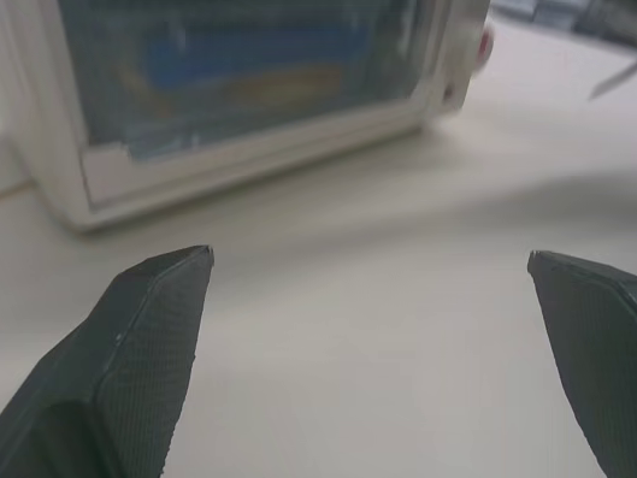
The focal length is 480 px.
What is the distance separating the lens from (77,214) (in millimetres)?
245

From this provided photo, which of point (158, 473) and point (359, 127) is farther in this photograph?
point (359, 127)

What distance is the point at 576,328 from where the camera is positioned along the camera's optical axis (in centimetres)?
8.1

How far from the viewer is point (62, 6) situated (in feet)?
0.64

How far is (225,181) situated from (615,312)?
0.24 meters

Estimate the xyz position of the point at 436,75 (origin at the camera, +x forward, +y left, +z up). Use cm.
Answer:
(36.0, -9.1, 12.6)

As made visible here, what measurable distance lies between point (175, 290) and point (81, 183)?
0.607ft

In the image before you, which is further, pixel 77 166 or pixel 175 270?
pixel 77 166

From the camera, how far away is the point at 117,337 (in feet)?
0.21

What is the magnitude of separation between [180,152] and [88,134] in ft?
0.15

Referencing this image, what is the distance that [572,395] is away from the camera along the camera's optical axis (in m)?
0.08

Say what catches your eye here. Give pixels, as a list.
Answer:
- clear plastic food container (248, 69)

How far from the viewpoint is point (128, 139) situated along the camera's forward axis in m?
0.24

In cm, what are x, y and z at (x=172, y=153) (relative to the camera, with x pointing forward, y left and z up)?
(25.9, 7.8, 4.6)

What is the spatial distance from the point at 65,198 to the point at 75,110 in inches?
1.79

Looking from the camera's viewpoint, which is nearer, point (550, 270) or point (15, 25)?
point (550, 270)

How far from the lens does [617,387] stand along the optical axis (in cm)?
6.9

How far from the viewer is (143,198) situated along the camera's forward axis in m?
0.26
